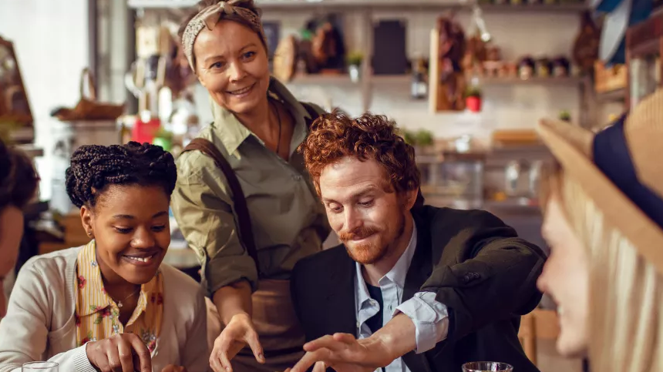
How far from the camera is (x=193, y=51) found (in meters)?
2.58

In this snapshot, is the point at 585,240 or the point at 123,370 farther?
the point at 123,370

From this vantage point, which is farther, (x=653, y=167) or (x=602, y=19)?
(x=602, y=19)

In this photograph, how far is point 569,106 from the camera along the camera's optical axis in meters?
8.20

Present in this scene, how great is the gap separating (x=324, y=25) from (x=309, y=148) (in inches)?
227

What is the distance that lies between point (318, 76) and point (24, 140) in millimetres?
3216

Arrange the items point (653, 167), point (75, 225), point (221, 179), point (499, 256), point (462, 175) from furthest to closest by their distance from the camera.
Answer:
point (462, 175) > point (75, 225) > point (221, 179) > point (499, 256) > point (653, 167)

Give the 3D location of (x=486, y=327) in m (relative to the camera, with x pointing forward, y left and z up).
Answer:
(2.23, -0.37, -0.35)

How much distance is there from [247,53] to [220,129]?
0.24 m

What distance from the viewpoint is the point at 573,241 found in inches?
47.8

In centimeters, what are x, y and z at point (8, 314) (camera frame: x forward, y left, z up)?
(207, 76, -30)

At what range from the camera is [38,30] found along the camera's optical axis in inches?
296

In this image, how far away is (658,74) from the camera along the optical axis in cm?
402

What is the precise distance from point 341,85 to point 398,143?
19.5 ft

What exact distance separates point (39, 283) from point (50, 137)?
5.66 metres

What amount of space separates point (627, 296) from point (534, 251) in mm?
1187

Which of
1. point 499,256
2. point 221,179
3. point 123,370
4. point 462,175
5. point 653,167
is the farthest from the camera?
point 462,175

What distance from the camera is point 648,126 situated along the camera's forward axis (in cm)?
106

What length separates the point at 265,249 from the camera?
8.65 ft

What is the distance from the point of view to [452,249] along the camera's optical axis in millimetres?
2262

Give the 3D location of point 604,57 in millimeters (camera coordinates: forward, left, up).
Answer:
(6298, -1849, 877)

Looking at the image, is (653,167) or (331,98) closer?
(653,167)

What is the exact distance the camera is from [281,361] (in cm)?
260
